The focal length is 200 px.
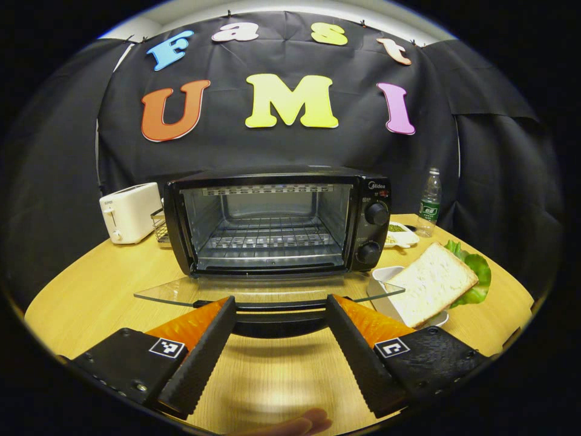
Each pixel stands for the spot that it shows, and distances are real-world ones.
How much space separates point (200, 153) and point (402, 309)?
710 mm

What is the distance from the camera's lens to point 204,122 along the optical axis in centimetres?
55.7

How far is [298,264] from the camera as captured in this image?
0.968ft

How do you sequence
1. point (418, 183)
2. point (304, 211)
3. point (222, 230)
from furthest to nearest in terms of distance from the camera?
point (418, 183) > point (304, 211) > point (222, 230)

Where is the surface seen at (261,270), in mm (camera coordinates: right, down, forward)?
(-44, 90, 282)

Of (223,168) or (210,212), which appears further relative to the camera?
(223,168)

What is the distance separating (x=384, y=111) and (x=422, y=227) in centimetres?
53.1

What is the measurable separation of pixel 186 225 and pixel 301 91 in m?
0.663

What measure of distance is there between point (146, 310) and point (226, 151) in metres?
0.576

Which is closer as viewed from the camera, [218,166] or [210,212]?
[210,212]

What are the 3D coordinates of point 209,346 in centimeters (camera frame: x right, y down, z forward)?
(-4.3, 7.9, 7.6)

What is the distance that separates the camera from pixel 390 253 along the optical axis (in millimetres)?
377

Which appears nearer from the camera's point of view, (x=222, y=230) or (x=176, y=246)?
(x=176, y=246)

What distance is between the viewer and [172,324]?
0.083m

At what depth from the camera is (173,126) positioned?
54.0 centimetres

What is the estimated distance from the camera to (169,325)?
82mm

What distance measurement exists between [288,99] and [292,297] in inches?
27.40

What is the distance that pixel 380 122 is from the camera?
611 mm

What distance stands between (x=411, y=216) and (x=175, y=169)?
34.35 inches

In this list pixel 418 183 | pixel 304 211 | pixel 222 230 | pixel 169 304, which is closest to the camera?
pixel 169 304

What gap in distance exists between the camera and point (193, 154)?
0.583 m

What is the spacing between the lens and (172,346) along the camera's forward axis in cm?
5.8

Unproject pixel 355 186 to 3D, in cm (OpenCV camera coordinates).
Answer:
(9.0, -4.9, 25.3)
